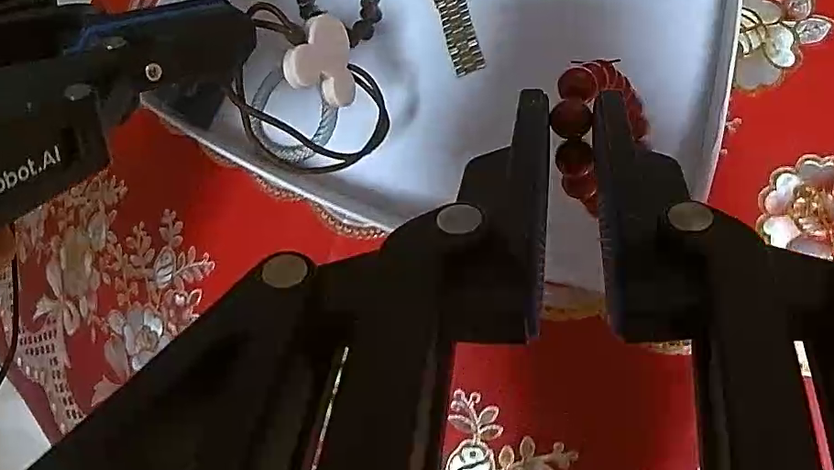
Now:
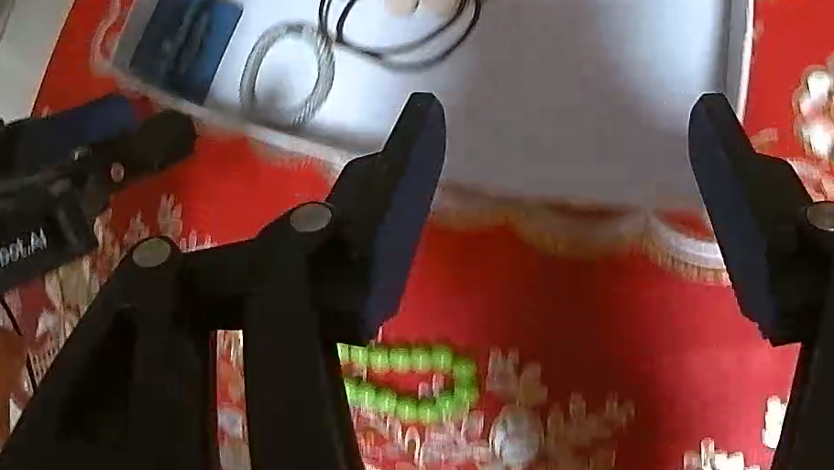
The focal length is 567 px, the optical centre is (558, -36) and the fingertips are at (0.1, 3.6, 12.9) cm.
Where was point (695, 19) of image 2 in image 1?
[673, 108]
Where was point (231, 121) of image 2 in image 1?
[235, 151]
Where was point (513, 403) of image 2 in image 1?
[471, 439]
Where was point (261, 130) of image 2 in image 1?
[263, 165]
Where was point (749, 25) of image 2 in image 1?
[723, 118]
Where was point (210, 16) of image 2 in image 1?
[222, 45]
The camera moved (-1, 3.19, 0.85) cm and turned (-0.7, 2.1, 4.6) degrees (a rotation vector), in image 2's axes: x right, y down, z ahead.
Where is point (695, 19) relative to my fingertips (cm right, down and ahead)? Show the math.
In image 1: (673, 108)
Lens distortion: small
Corrected for the turn = (673, 108) rotated by (0.7, -2.1, -4.6) degrees = (662, 91)
Shift in y = 91 − 19 = 72 px
Pixels from centre = 91 − (-36) = 127 px
Depth = (focal length × move down − pixels from centre × move ahead) / shift = (567 × 3.19 − 127 × 0.85) / 72 = (1808.73 − 107.95) / 72 = 1700.78 / 72 = 23.6 cm
Right of the camera = (x − centre x) × depth / focal length = (695 − 558) × 23.6 / 567 = 5.7 cm
Down from the camera = (y − centre y) × depth / focal length = (19 − (-36)) × 23.6 / 567 = 2.3 cm
From the fingertips = (right, down, depth) − fingertips = (5.7, 2.3, 23.6) − (0.1, 3.6, 12.9) = (5.6, -1.3, 10.7) cm
Between the fingers? no
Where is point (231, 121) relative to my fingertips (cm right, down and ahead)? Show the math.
In image 1: (235, 151)
Lens distortion: too large to triangulate
Estimated depth ≈ 24.2 cm
Right of the camera ≈ -16.4 cm
Down from the camera ≈ 7.9 cm
From the fingertips = (right, down, depth) − fingertips = (-16.4, 7.9, 24.2) − (0.1, 3.6, 12.9) = (-16.5, 4.3, 11.3) cm
Between the fingers? no
